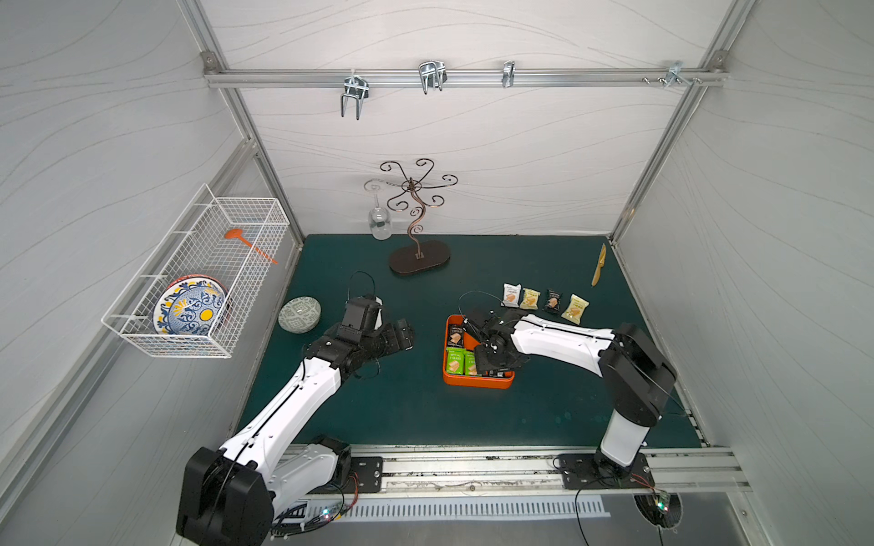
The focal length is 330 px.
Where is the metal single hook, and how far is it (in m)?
(508, 77), 0.798 m
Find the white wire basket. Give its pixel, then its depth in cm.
(196, 288), 62.4 cm
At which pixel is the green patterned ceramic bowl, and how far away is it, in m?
(299, 315), 1.002 m
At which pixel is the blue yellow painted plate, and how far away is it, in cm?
(192, 305), 63.3 cm
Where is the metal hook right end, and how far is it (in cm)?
(675, 72), 77.9 cm
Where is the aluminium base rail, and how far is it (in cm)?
(546, 470), 76.4 cm
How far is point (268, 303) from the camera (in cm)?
108.1
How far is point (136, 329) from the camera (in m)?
0.570
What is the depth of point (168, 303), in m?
0.604
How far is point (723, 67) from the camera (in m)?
0.794
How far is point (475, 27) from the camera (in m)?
0.767
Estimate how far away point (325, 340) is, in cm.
59.3
